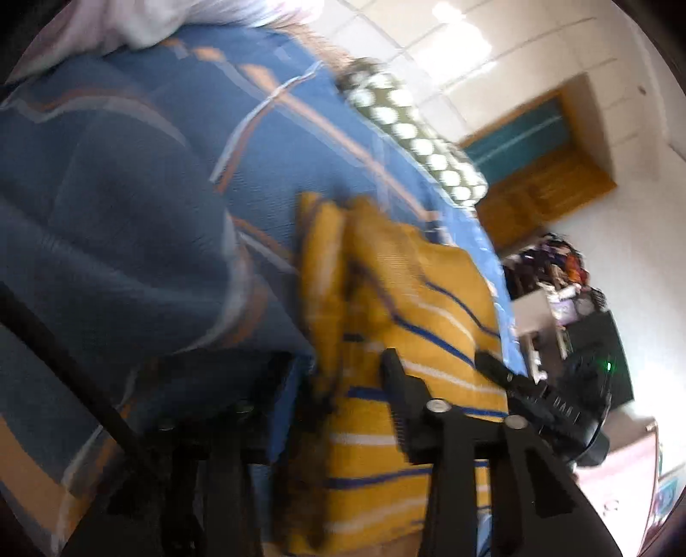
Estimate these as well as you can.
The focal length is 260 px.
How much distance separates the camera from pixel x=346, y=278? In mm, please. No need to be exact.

~159 millimeters.

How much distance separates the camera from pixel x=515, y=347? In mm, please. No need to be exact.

~525 millimeters.

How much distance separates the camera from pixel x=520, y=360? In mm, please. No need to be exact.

~530 millimeters.

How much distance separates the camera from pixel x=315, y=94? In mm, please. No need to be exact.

~305 millimeters.

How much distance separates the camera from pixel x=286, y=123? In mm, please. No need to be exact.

~222 millimeters.

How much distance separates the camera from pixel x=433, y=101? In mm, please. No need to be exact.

~1548 millimeters.

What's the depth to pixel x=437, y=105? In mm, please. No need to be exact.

~1566 millimeters.

